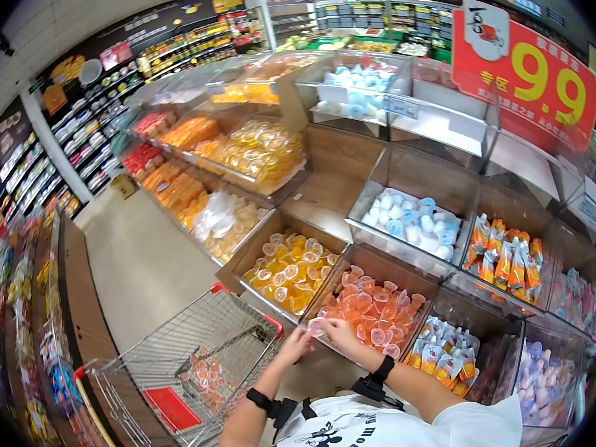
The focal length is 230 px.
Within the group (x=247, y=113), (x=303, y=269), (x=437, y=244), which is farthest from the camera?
(x=247, y=113)

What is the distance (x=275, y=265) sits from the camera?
31.80 inches

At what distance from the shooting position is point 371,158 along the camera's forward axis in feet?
2.48

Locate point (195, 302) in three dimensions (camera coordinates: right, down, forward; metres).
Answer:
(-0.410, 0.320, 0.823)

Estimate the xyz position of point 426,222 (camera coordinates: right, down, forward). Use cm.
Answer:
(37.9, -0.1, 60.1)

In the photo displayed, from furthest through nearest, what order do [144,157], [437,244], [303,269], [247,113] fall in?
[144,157], [247,113], [303,269], [437,244]

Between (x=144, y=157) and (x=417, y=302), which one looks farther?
(x=144, y=157)

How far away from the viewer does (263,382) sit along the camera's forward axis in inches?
13.89

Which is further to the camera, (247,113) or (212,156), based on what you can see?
(247,113)

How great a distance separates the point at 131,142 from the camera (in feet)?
6.73

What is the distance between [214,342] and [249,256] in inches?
20.43

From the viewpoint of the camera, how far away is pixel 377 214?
0.65 metres

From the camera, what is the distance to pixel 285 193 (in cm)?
89.2

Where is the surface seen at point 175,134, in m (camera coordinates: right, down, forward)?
(-0.687, -0.500, 1.087)

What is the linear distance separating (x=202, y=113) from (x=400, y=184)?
111.2 cm

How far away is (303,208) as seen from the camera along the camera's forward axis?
2.721ft

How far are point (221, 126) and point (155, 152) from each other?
726mm

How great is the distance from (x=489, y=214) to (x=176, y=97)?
1.92 m

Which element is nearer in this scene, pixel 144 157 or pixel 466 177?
pixel 466 177

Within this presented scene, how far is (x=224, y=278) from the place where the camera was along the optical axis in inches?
30.07

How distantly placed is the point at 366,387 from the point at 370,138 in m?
0.66

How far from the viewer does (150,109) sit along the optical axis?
166.2 centimetres

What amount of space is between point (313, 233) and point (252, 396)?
0.60 meters
